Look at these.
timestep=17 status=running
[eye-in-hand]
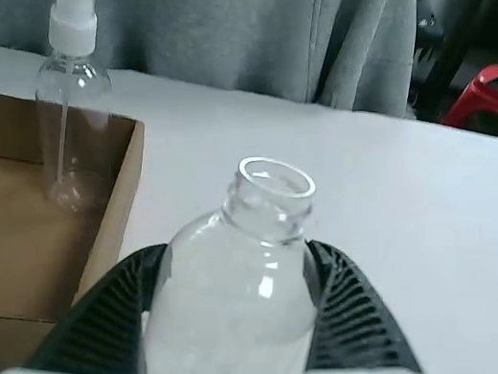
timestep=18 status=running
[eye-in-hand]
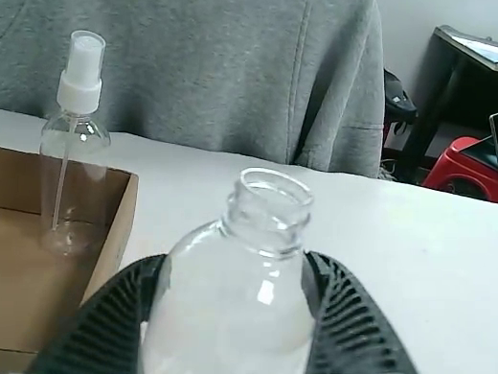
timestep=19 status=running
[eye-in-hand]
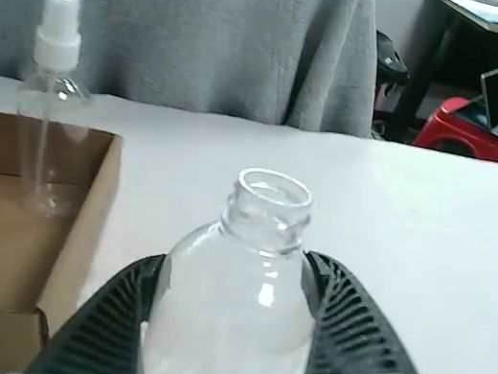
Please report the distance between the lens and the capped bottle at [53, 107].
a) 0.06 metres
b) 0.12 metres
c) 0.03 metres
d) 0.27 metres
d
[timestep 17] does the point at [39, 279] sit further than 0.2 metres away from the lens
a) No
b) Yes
b
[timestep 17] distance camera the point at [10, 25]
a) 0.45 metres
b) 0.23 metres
a
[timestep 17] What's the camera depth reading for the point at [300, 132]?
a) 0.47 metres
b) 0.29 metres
a
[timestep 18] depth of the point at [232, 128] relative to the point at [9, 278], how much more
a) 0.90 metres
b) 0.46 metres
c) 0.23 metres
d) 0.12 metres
c
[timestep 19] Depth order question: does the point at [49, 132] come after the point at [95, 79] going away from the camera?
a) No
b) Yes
a
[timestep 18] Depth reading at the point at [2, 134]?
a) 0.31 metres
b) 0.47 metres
b
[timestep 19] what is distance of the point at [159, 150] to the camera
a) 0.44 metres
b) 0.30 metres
a
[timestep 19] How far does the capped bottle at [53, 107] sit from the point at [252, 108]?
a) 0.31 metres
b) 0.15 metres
a
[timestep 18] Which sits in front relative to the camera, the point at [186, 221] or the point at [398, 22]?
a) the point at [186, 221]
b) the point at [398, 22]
a
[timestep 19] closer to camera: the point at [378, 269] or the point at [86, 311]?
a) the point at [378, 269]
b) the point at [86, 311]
b
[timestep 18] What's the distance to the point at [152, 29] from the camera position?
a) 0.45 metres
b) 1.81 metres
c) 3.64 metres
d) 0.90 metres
a
